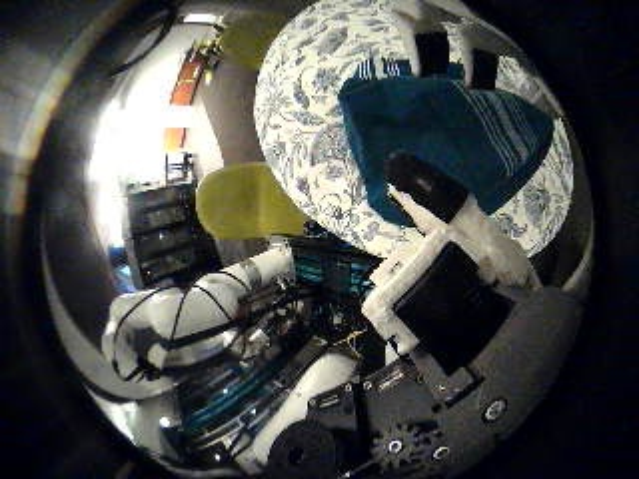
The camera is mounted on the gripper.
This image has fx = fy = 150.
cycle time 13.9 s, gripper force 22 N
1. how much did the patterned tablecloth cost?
can't tell from a photo
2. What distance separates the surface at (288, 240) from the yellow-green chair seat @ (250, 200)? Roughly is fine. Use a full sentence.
The surface at (288, 240) and the yellow-green chair seat @ (250, 200) sit about 577 mm from each other.
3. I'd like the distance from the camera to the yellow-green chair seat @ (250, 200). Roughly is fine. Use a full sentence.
Seen from the camera, the yellow-green chair seat @ (250, 200) lies at a depth of 916 mm.
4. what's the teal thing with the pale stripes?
a folded cloth, looks like a towel
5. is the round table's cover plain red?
no, it's white with a dark floral pattern
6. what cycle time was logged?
The logged cycle time is 13.9 s.
